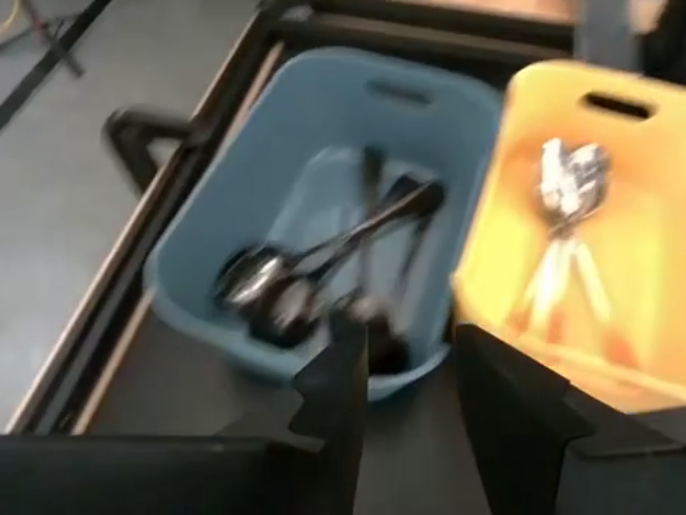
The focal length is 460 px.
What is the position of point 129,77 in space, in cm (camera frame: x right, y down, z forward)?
(-78.7, -66.3, 175.0)

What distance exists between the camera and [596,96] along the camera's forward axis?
308 mm

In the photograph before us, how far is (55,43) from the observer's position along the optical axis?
1750 mm

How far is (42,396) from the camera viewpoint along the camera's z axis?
25.6 cm

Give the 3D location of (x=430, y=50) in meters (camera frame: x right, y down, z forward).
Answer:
(0.080, -0.186, 0.413)

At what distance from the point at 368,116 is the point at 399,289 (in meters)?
0.128

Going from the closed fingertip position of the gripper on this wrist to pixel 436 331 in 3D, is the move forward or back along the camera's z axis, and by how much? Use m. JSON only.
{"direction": "forward", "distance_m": 0.132}

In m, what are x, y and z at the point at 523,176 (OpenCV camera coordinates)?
(0.134, -0.060, 0.334)

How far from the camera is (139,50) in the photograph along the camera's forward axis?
6.030 ft

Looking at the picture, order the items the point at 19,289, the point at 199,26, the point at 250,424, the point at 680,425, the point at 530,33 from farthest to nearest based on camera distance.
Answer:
the point at 199,26, the point at 19,289, the point at 530,33, the point at 680,425, the point at 250,424

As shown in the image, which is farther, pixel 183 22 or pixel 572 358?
pixel 183 22

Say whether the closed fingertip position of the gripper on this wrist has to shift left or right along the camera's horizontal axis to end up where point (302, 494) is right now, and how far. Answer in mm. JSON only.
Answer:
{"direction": "left", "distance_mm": 20}

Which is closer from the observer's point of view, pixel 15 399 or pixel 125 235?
pixel 125 235

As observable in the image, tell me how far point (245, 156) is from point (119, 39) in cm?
197.4

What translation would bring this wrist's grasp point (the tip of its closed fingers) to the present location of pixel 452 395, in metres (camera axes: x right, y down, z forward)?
(0.047, 0.059, 0.155)

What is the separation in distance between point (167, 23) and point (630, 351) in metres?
2.139

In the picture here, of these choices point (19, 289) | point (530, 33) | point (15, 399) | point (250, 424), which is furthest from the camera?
point (19, 289)

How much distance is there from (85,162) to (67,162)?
55mm

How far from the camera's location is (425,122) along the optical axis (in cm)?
31.7

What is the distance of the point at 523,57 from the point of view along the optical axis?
0.407 meters

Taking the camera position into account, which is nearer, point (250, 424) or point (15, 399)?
point (250, 424)

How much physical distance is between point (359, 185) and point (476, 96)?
0.334ft

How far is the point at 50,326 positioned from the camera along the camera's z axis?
1234mm

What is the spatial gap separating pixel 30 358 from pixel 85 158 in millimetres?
680

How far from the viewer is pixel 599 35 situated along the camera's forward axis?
0.406 metres

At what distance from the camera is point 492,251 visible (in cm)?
30.0

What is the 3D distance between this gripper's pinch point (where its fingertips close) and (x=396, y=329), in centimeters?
17.2
